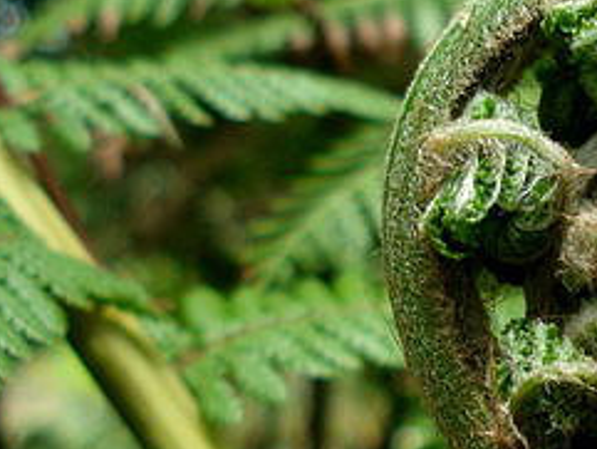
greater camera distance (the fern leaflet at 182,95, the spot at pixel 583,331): fern leaflet at 182,95
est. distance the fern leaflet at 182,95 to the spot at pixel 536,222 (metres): 0.134
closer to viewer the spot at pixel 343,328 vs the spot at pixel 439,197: spot at pixel 439,197
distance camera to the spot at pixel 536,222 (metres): 0.214
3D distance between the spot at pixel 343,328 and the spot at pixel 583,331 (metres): 0.104
